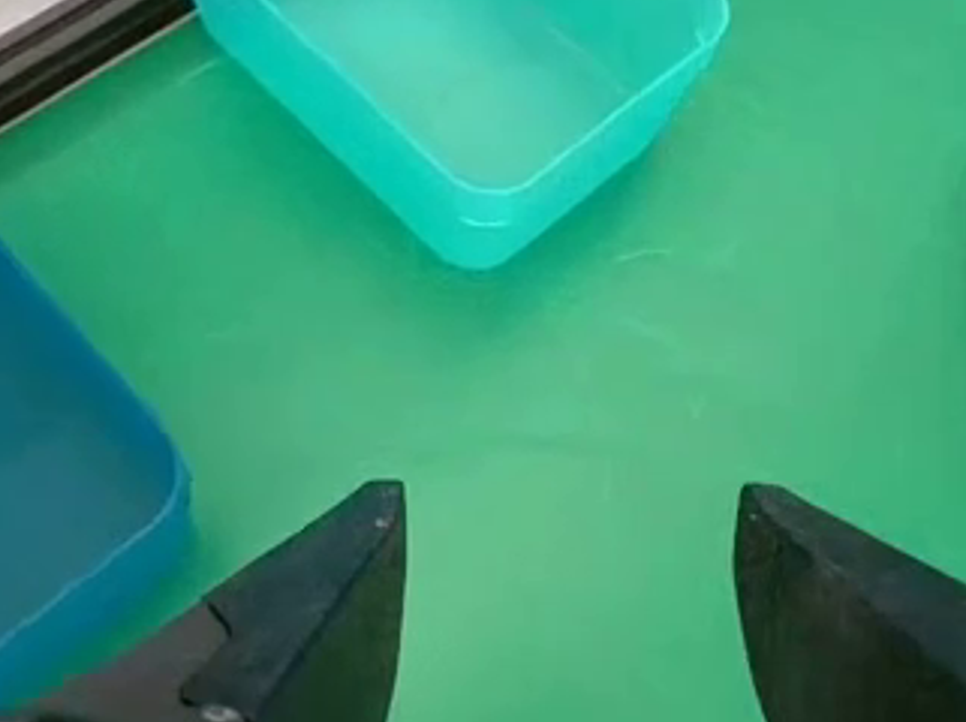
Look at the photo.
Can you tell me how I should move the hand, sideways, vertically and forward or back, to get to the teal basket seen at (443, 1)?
Left by 0.017 m, up by 0.057 m, forward by 0.329 m
